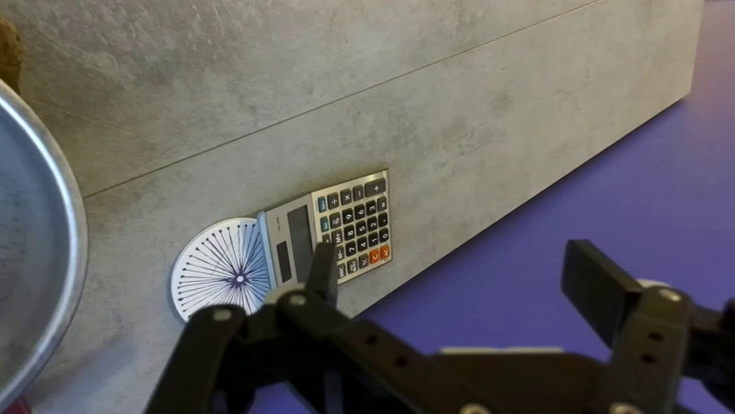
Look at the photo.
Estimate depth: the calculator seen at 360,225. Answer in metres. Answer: About 0.402 metres.
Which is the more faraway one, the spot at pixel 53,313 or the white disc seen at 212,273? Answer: The white disc seen at 212,273, by depth.
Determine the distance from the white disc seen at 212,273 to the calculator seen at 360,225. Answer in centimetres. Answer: Estimated: 13.9 centimetres.
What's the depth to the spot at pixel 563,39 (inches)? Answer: Estimated at 20.8 inches.
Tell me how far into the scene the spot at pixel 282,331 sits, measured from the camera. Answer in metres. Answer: 0.111 metres or so.
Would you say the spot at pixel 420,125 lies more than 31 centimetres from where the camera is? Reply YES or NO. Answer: YES
